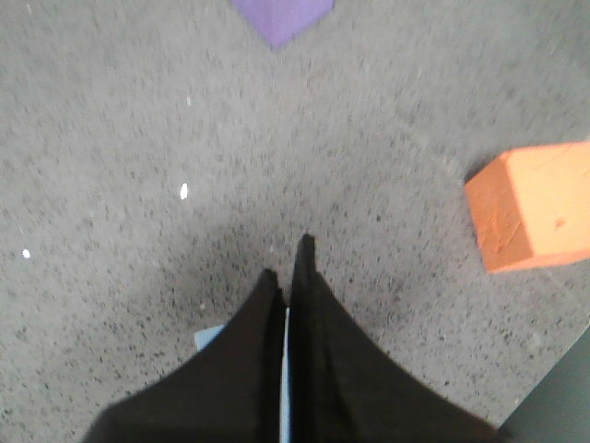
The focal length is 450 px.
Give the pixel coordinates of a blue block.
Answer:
(209,337)

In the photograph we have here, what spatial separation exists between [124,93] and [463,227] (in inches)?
10.33

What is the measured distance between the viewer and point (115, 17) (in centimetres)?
35.6

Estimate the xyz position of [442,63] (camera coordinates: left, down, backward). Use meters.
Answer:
(-0.116, -0.108, -0.357)

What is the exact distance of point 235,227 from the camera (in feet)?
1.013

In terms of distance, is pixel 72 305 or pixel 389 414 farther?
pixel 72 305

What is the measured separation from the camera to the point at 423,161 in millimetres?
330

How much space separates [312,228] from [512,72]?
0.204 m

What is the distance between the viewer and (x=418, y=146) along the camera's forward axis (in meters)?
0.334

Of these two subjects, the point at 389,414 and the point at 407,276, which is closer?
the point at 389,414

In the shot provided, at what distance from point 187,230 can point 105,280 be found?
0.060 metres

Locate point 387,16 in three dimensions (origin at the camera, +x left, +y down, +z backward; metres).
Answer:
(-0.074, -0.149, -0.368)

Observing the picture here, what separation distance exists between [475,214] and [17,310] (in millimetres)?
305

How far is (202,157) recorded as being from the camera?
1.062 ft

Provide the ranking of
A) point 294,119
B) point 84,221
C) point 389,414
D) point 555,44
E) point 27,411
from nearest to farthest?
point 389,414 < point 27,411 < point 84,221 < point 294,119 < point 555,44

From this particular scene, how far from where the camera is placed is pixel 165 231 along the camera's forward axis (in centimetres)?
30.6

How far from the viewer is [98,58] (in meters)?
0.344

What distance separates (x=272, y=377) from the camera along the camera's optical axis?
3.34 inches
